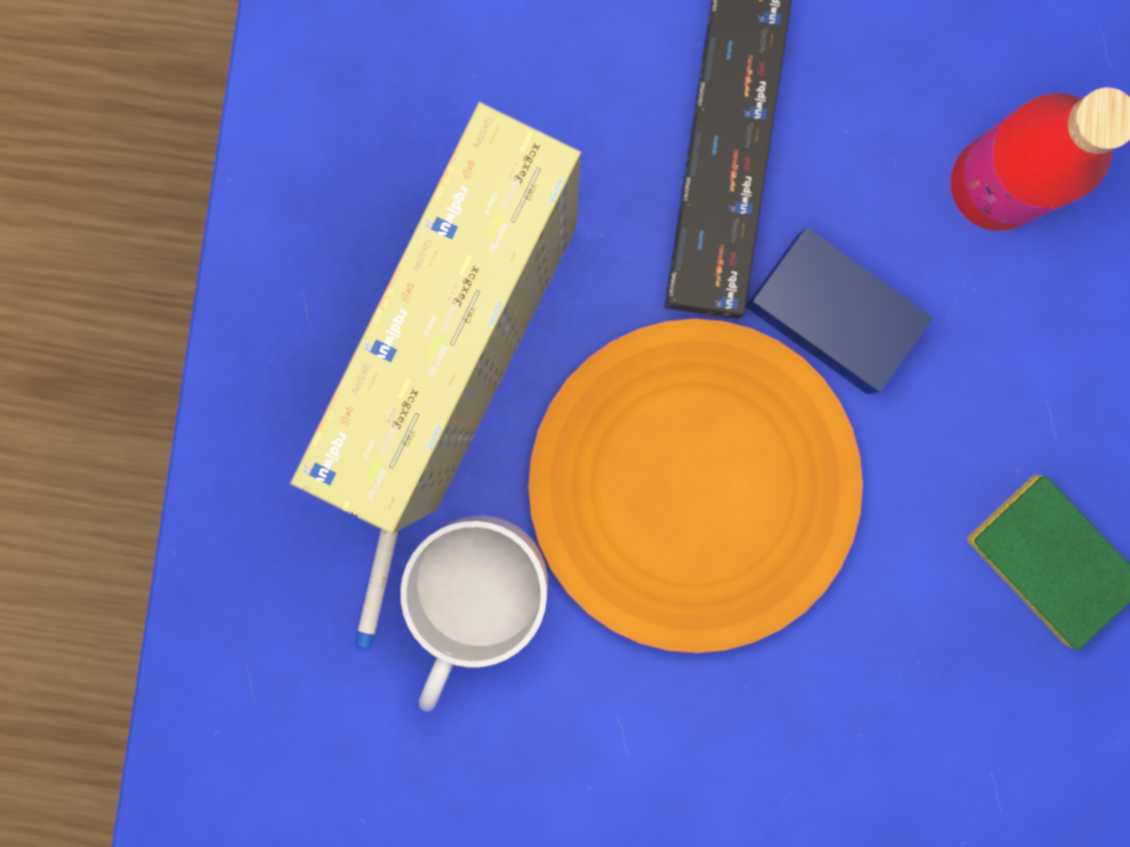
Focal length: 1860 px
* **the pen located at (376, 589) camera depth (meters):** 1.14
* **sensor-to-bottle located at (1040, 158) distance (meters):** 0.99
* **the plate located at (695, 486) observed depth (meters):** 1.15
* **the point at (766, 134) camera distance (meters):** 1.11
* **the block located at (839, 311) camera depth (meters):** 1.10
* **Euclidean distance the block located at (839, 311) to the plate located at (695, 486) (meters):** 0.14
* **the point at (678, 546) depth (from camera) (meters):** 1.15
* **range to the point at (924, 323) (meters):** 1.10
